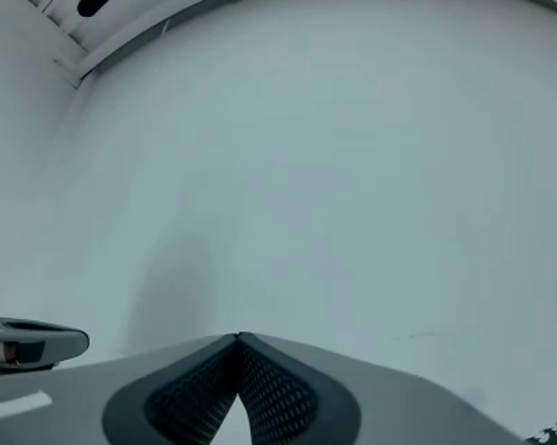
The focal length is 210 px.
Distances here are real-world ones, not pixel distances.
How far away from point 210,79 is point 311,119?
1.558 ft

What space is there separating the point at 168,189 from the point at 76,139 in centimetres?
100.0

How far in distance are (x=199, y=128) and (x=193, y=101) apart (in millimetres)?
159

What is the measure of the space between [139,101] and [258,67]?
602 mm

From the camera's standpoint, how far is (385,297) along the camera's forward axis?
1.319 ft

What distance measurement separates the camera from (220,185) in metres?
0.556

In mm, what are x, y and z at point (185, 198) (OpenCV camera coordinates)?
(-266, -73, 568)

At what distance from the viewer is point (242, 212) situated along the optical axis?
0.519m

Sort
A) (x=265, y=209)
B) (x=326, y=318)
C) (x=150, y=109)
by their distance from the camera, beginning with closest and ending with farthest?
(x=326, y=318)
(x=265, y=209)
(x=150, y=109)

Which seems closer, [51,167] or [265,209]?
[265,209]

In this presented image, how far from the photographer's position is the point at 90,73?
106.1cm

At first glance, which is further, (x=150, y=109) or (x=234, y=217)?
(x=150, y=109)

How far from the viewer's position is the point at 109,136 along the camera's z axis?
0.780 meters

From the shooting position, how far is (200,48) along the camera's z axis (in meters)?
0.830

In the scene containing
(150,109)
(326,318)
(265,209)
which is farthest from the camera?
(150,109)

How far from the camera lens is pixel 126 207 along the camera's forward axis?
0.614m

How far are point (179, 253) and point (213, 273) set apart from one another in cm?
11.8

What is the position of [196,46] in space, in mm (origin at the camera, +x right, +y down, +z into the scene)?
(-376, -896, 845)

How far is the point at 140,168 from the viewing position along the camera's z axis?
2.142ft

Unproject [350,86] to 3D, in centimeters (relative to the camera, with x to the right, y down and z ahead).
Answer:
(22.4, -40.4, 57.3)

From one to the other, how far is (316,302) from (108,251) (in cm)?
68.0

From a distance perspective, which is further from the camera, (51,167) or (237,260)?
(51,167)

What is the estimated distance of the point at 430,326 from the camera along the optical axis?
1.199 ft
